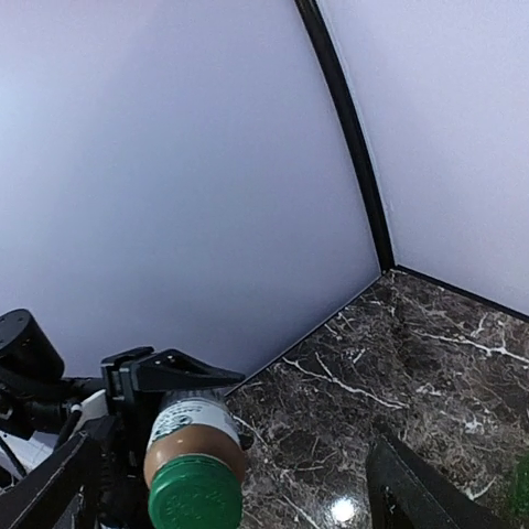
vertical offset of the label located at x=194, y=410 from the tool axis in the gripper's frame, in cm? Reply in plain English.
Shift 7.3 centimetres down.
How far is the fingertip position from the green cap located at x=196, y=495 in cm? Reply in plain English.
Looks like 5.8 centimetres.
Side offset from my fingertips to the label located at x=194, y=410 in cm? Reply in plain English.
Close to 2.3 centimetres to the left.
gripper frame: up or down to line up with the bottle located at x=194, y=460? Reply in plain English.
Move down.
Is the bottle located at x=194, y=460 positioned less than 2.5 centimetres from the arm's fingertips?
no
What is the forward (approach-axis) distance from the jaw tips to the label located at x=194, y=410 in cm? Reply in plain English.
It's 8.4 centimetres.
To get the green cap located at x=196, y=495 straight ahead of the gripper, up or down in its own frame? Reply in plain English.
Move down.
